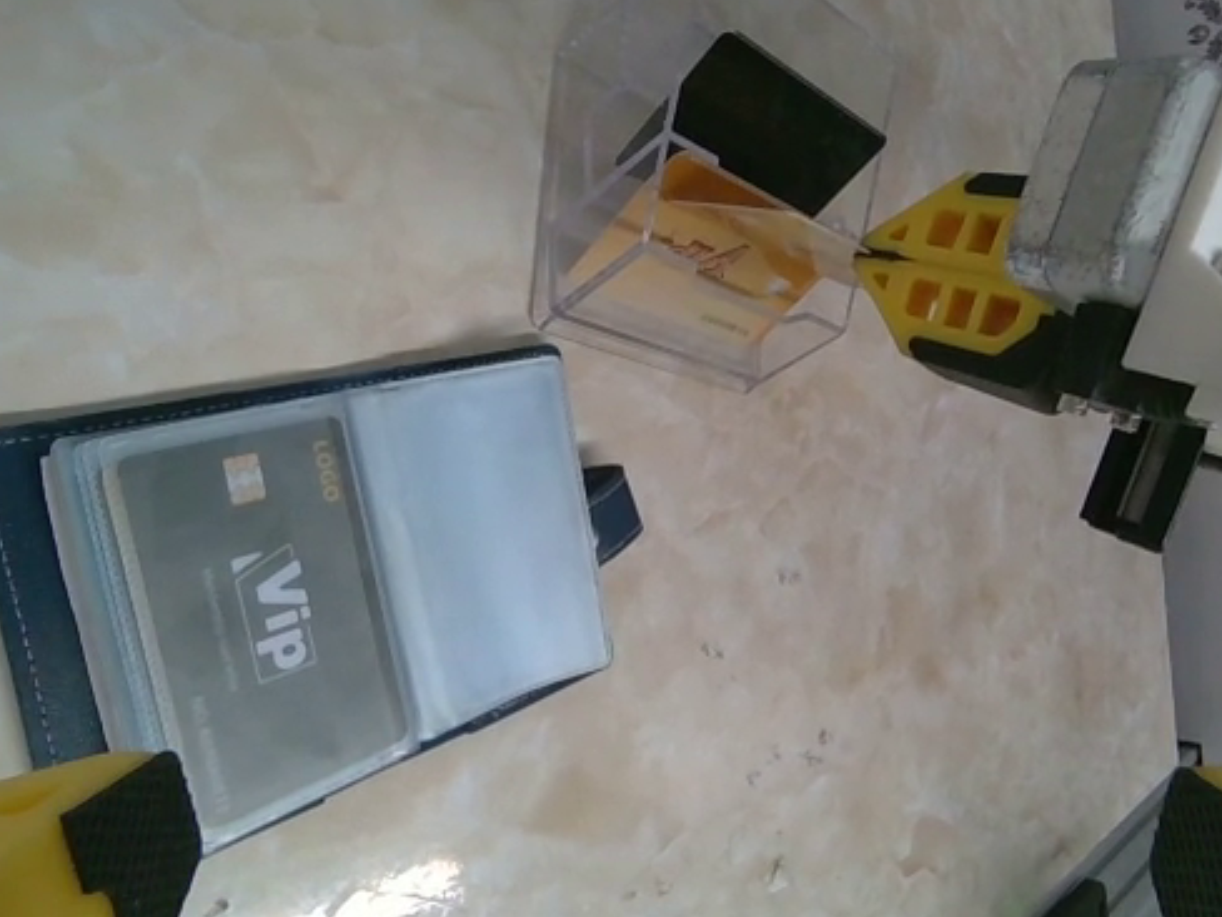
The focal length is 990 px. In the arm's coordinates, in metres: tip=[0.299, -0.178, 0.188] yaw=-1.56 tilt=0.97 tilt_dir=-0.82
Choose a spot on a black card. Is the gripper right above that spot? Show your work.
Black card: at (241, 529)
Going straight down, the gripper lands at: (97, 681)
Gap right in the picture ≈ 0.028 m
Gap up in the picture ≈ 0.033 m
Picture right, in the arm's axes = (cos(yaw), sin(yaw)) = (cos(-1.56), sin(-1.56)) = (0.011, -1.000)
Picture up, in the arm's axes = (-sin(yaw), cos(yaw)) = (1.000, 0.011)
Move = gap right × picture right + gap up × picture up = 0.028 × (0.011, -1.000) + 0.033 × (1.000, 0.011) = (0.033, -0.028) m
New position = tip + move = (0.299, -0.178) + (0.033, -0.028) = (0.332, -0.206) m
Distance to move = √(0.033² + (-0.028)²) = 0.043 m
Lined up (within 0.02 m)? 0.043 ≥ 0.02, so no
